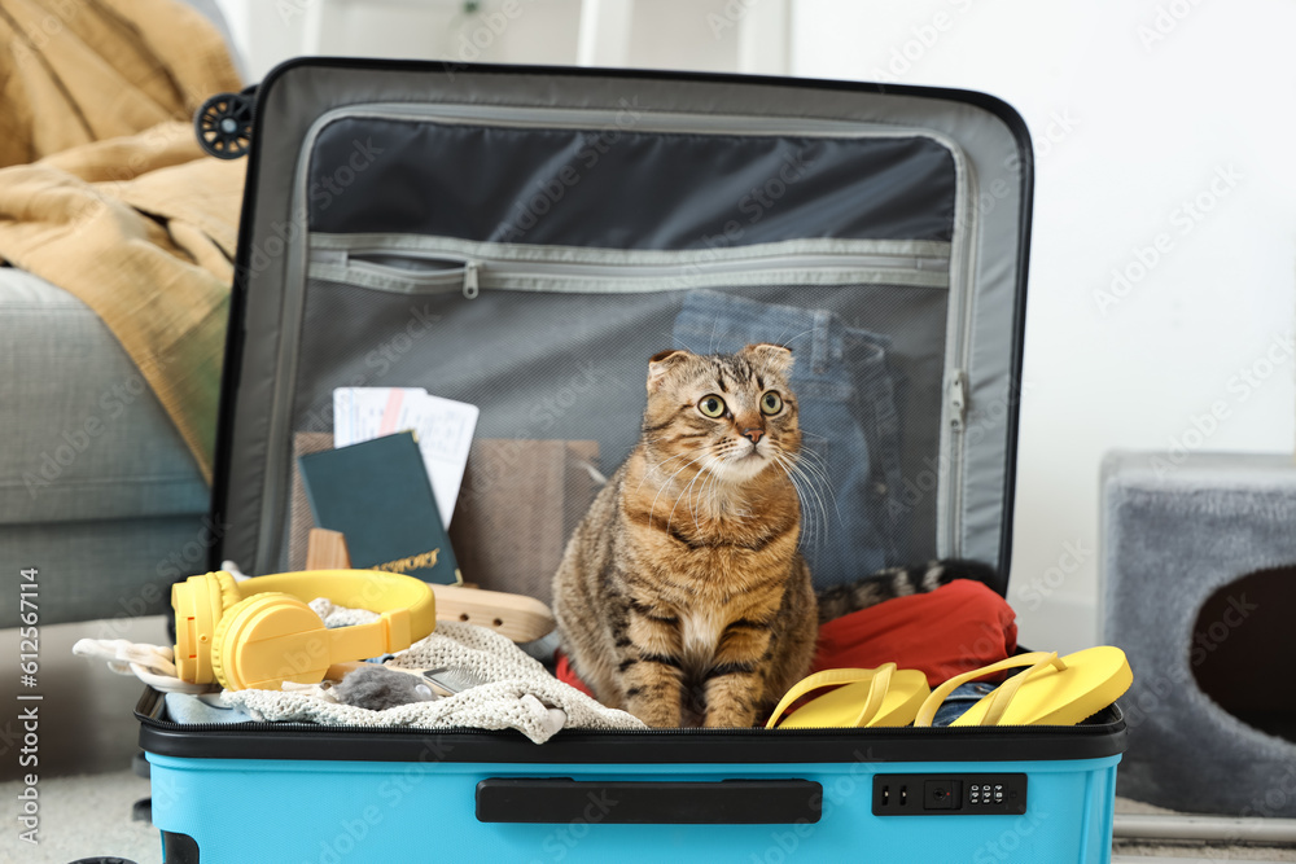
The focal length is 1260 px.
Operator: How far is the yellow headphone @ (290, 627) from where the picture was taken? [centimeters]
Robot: 85.3 centimeters.
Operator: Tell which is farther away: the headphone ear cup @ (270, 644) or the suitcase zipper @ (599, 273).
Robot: The suitcase zipper.
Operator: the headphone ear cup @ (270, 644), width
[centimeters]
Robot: 7.8 centimeters.
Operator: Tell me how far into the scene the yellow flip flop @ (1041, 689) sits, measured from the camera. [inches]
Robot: 33.8 inches.
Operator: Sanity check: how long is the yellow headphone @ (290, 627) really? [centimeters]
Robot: 17.8 centimeters.
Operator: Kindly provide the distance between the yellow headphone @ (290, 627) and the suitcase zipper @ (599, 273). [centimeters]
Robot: 47.8 centimeters.
